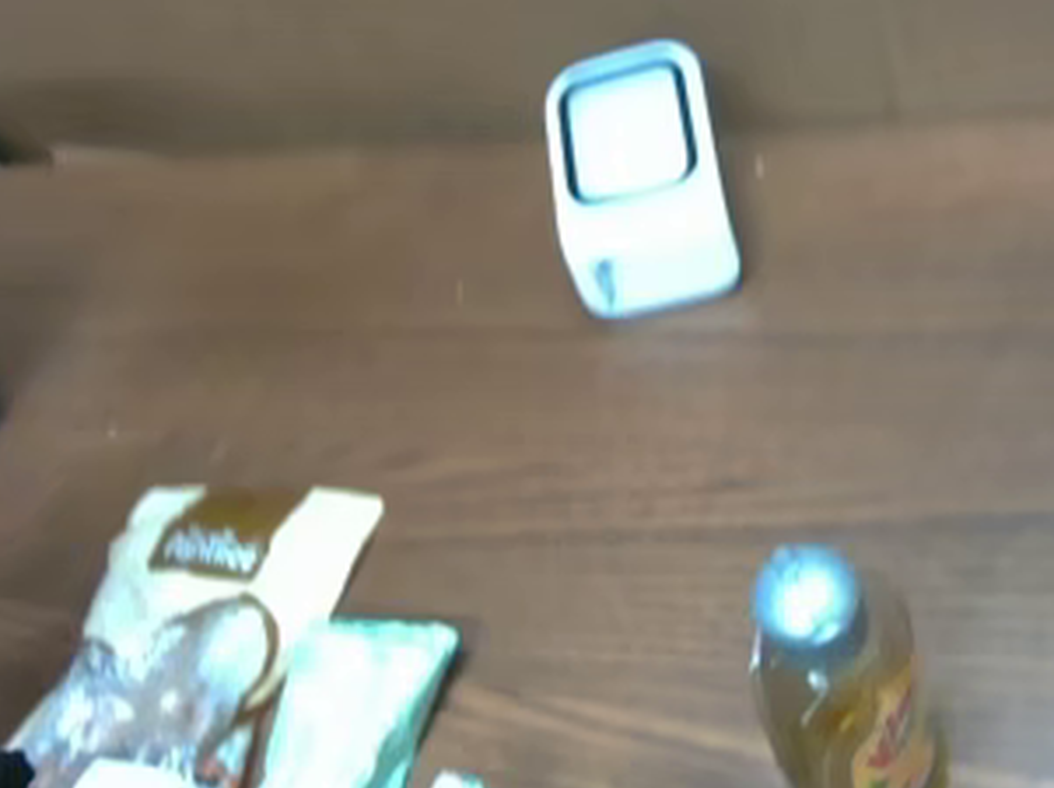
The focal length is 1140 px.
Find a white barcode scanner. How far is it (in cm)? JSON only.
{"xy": [649, 246], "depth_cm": 59.4}
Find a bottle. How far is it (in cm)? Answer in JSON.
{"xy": [859, 751], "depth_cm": 34.4}
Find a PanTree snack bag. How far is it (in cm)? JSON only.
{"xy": [229, 558], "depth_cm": 58.0}
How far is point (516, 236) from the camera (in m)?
0.708
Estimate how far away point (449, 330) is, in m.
0.672
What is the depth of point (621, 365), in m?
0.612
